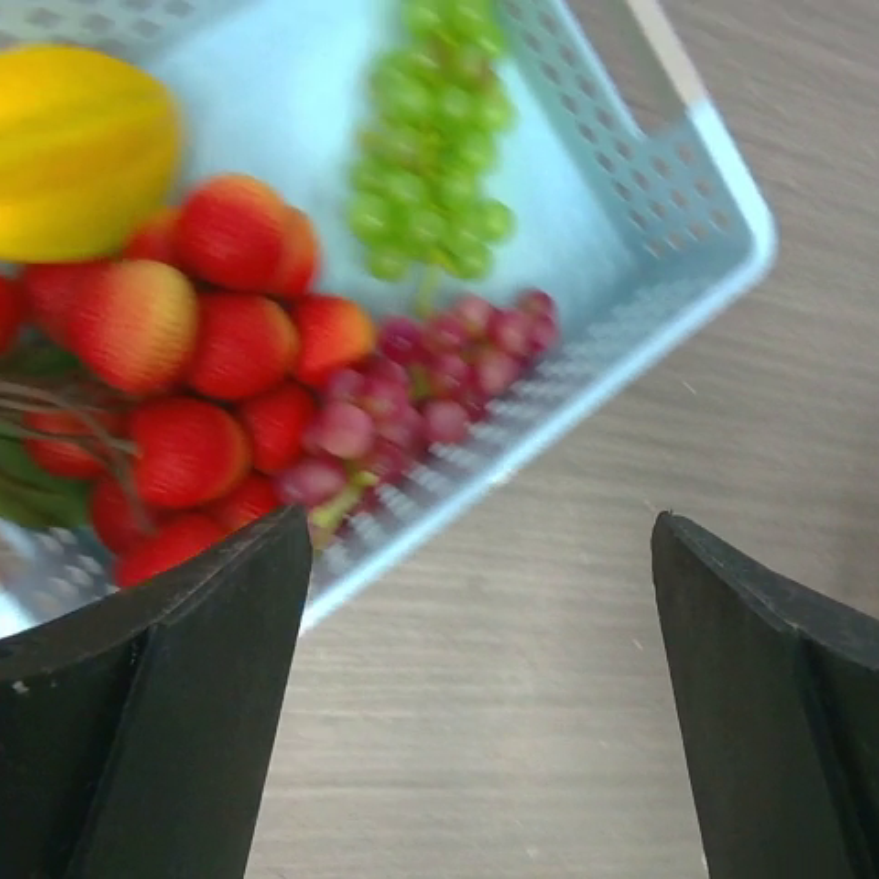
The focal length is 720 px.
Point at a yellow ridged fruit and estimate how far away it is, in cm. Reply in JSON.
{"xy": [39, 147], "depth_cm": 22.2}
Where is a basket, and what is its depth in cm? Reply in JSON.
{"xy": [645, 229], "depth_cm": 32.5}
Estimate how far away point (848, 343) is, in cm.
39.3
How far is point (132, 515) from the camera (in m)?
0.246
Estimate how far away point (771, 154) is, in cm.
37.2
